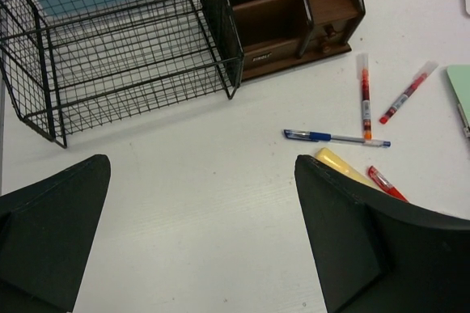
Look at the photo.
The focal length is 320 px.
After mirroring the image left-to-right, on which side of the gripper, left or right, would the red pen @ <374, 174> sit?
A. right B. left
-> B
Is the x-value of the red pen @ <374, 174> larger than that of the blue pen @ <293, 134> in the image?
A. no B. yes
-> B
